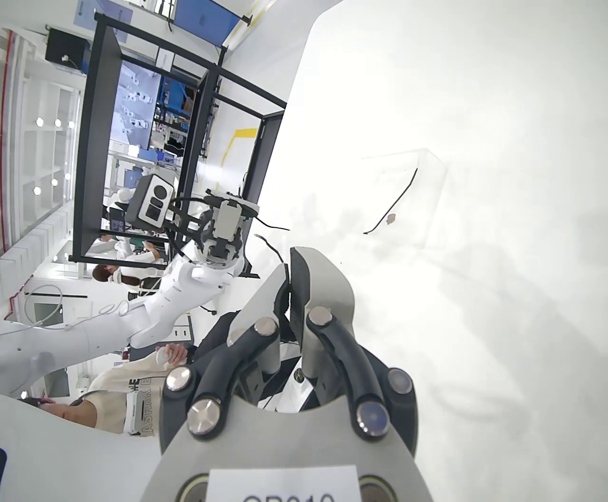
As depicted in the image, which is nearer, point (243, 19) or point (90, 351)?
point (90, 351)

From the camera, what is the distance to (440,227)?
23.7 cm

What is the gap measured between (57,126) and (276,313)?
5.196 meters

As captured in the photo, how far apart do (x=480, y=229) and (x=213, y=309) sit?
2.190 metres

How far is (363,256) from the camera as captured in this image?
31.5 centimetres

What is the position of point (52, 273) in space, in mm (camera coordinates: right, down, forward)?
(-3652, 449, 3185)

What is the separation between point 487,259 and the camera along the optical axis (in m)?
0.197

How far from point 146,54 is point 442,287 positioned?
384.4 centimetres

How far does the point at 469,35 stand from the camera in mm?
231

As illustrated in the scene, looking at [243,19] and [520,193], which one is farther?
[243,19]

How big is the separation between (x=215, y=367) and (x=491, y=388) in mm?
236

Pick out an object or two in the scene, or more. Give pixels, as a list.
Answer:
- small clear box [438, 164]

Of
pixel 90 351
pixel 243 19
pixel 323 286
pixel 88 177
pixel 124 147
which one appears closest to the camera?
pixel 323 286

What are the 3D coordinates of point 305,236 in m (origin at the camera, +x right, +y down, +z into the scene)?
(0.016, -0.011, 0.430)

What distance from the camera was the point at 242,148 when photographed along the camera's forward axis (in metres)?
2.361

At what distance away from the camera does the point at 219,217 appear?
0.243 m

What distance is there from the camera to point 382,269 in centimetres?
28.8

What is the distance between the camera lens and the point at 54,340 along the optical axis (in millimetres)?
407
